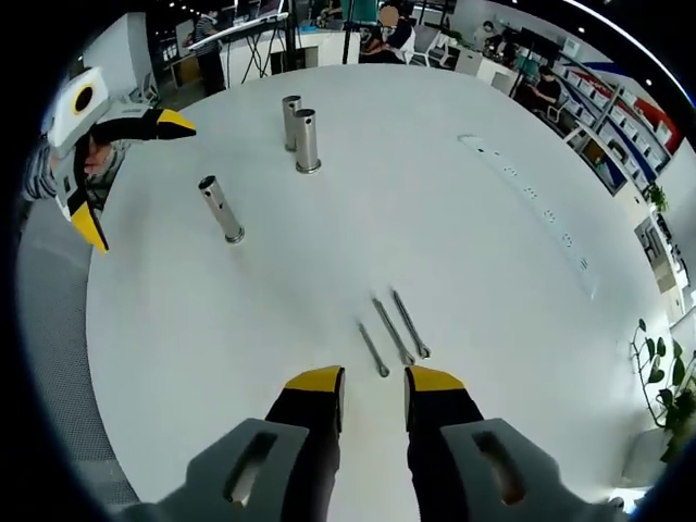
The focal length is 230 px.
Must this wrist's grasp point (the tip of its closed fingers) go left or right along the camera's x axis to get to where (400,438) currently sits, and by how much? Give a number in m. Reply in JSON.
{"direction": "right", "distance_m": 0.021}

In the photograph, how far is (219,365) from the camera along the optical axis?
126 millimetres

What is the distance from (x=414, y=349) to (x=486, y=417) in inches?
3.22

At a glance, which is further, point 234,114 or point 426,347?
point 234,114

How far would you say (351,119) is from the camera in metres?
0.277

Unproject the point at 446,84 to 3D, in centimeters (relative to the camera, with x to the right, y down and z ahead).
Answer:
(22.9, -49.8, 45.1)

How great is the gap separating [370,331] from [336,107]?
32.8 centimetres

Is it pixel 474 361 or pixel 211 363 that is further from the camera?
pixel 474 361

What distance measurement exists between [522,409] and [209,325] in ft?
0.836

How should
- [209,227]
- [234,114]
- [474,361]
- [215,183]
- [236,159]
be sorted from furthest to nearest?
[234,114] > [236,159] > [209,227] > [474,361] > [215,183]

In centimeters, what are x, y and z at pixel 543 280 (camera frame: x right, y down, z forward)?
(18.8, 1.4, 18.6)

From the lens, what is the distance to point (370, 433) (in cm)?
11.8

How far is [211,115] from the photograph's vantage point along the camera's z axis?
0.283 meters

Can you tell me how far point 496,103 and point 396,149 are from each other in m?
0.521

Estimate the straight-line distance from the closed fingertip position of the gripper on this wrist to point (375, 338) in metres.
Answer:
0.027

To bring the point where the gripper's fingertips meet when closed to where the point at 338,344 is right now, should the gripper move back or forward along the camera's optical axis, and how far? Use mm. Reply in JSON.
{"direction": "forward", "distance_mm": 19}

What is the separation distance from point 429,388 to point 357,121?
1.047 ft

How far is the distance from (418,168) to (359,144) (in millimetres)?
75

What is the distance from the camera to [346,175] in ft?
0.711

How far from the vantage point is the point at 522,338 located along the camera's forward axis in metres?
0.156

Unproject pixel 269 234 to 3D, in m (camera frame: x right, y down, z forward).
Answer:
(-0.077, -0.026, 0.177)

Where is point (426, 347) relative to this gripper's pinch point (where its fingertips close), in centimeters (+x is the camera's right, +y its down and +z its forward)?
(3.9, -0.7, 1.9)

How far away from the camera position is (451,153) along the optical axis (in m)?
0.260

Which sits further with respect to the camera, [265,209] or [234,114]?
[234,114]

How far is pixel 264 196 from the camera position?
196 millimetres

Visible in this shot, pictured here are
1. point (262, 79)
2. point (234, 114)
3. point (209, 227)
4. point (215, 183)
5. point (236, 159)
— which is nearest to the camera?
point (215, 183)

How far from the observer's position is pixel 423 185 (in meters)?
0.222
